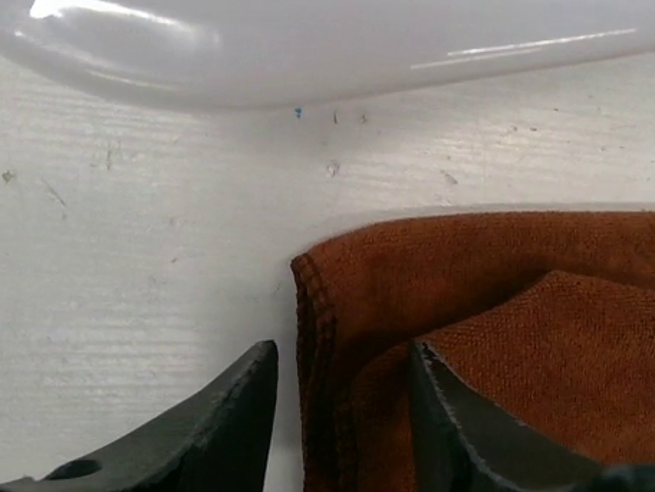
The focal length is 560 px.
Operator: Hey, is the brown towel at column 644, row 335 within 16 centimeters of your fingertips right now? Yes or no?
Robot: yes
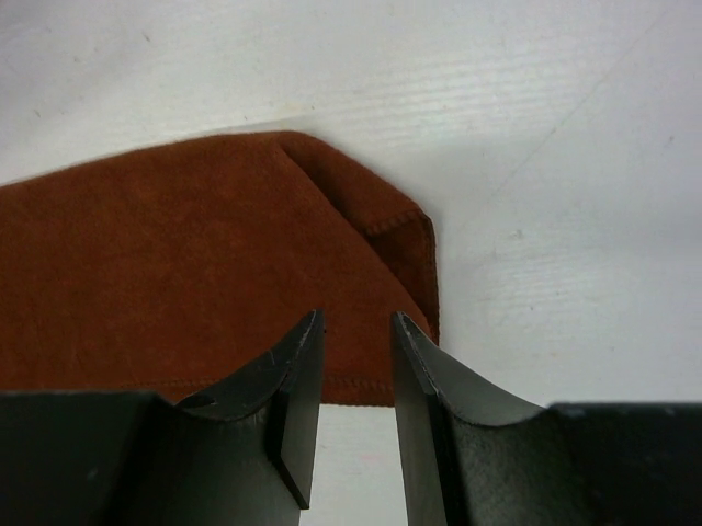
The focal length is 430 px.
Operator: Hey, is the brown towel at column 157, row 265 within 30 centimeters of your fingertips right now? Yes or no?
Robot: yes
